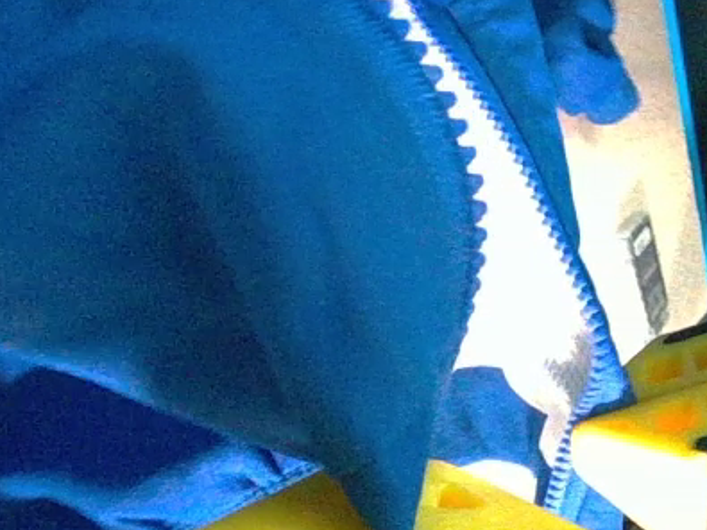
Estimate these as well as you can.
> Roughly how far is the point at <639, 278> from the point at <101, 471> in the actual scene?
Somewhere around 16.6 in.
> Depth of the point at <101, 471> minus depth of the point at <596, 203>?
That's about -11.9 in.
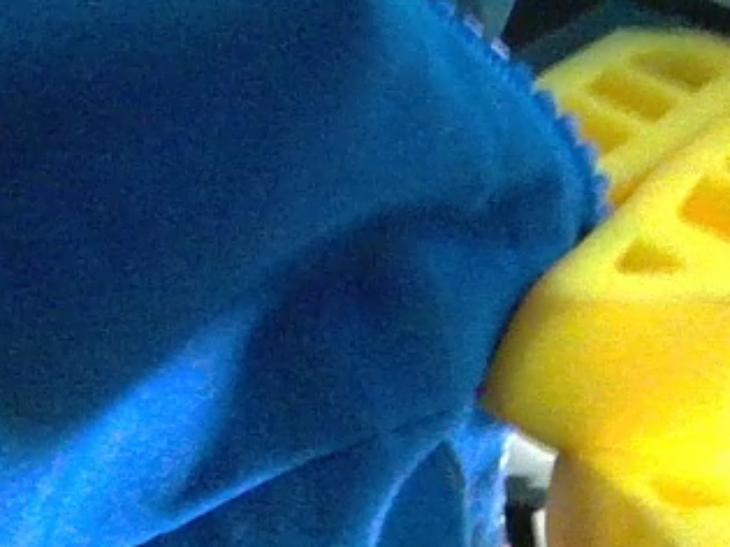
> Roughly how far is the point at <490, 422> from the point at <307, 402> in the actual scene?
Somewhere around 0.9 in.
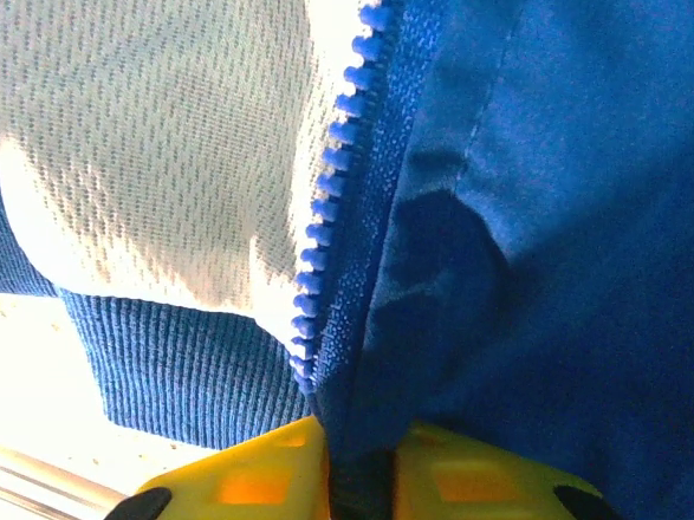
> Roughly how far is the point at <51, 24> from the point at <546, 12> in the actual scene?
Somewhere around 3.0 in.
